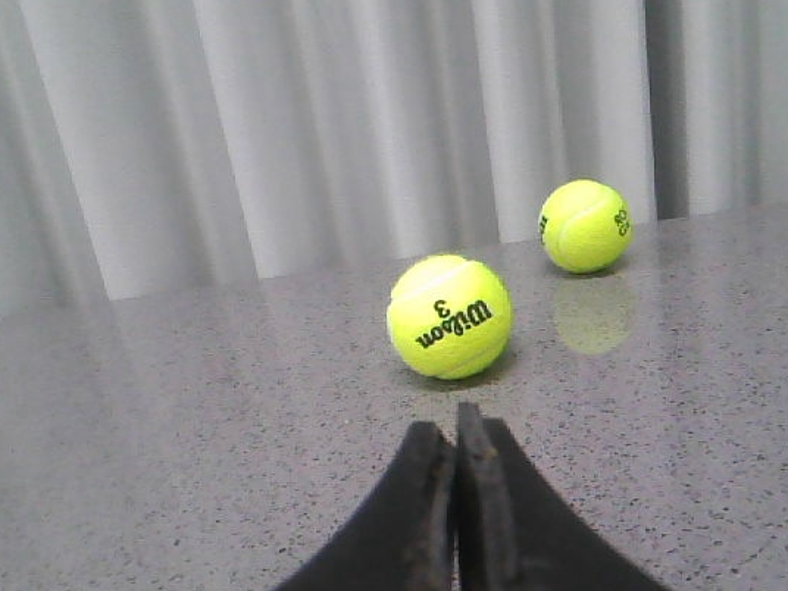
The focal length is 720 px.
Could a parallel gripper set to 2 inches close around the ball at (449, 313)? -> no
